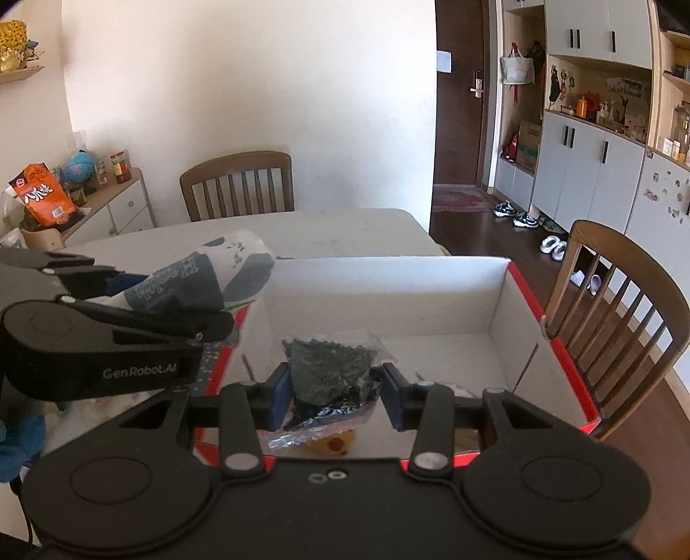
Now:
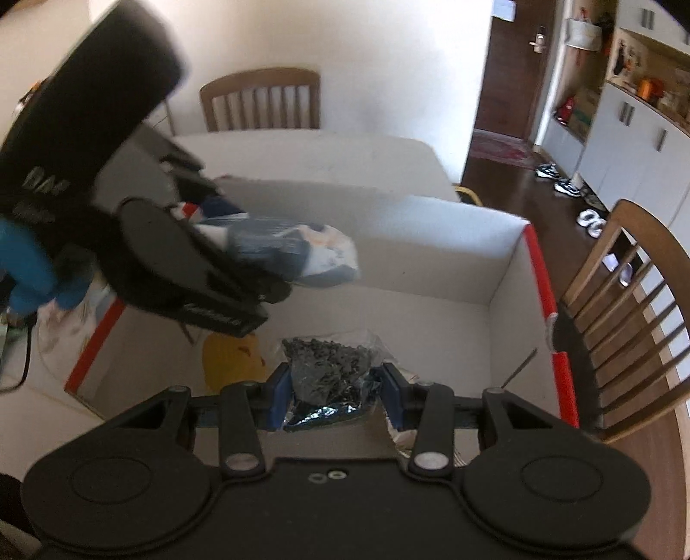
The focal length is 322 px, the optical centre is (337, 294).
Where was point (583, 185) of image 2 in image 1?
[540, 215]
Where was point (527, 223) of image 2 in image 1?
[509, 261]
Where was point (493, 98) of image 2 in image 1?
[442, 151]
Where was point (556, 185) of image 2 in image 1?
[515, 221]
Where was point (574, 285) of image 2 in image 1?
[549, 307]
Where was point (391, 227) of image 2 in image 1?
[410, 284]
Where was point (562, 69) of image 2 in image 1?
[502, 108]
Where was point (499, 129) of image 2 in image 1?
[452, 180]
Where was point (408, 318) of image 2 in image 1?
[431, 353]
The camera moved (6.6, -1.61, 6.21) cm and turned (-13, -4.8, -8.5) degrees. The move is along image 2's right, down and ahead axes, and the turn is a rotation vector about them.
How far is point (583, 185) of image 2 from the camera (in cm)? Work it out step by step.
In image 1: (540, 215)
Lens distortion: too large to triangulate
Depth by eye ≈ 178.8 cm
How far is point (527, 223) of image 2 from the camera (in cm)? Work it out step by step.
In image 1: (509, 261)
Lens distortion: too large to triangulate
Depth by eye ≈ 21.8 cm
